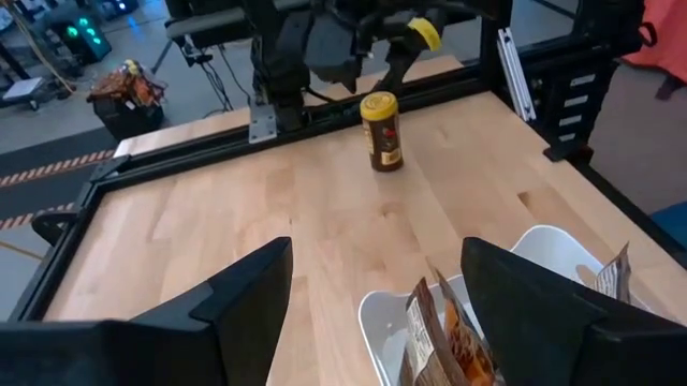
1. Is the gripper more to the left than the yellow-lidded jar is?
yes
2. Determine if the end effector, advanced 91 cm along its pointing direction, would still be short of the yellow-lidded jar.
no
